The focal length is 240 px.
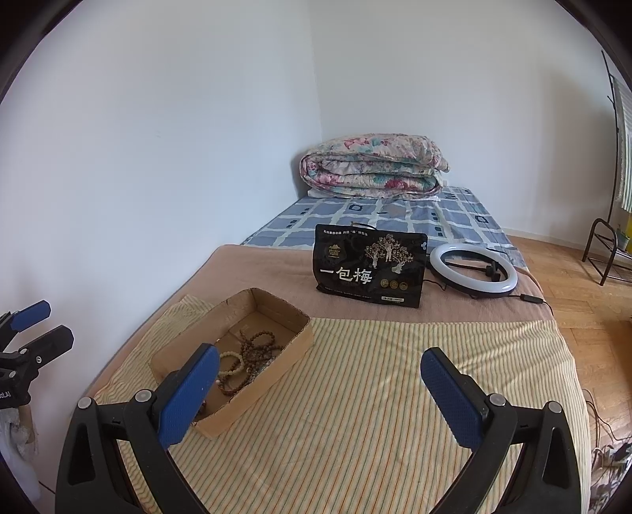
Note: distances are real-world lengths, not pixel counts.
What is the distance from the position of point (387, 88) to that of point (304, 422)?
1708 mm

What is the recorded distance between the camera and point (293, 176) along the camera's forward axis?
1.212 metres

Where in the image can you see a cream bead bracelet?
(233, 365)

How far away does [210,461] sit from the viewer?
245 mm

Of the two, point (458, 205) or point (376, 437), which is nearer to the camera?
point (376, 437)

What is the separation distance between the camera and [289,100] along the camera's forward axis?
1032 millimetres

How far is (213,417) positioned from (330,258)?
1.231 ft

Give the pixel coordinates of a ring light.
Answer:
(473, 272)

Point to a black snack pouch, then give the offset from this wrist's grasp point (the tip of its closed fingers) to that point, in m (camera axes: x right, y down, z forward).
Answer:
(369, 269), offset (0.105, -0.048, 0.360)

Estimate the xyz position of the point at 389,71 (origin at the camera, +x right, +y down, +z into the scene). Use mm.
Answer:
(459, -1291, 1093)

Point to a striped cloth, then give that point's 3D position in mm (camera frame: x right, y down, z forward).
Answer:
(375,375), at (92, 157, 353)

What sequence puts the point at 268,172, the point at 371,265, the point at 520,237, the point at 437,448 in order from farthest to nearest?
the point at 520,237
the point at 268,172
the point at 371,265
the point at 437,448

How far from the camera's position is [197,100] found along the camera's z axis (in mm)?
541

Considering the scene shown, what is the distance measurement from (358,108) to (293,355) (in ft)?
5.146

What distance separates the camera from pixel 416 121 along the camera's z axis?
1.241 meters

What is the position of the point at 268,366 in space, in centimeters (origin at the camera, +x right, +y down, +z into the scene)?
(-6.9, 12.9, 32.2)

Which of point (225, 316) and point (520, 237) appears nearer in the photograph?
point (225, 316)

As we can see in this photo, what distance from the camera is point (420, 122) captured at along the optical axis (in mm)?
1234

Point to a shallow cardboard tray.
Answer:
(292, 339)

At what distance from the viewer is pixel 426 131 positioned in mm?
1249

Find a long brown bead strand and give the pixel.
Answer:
(257, 344)

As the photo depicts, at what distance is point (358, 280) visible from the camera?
501 mm

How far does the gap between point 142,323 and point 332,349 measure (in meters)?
0.497
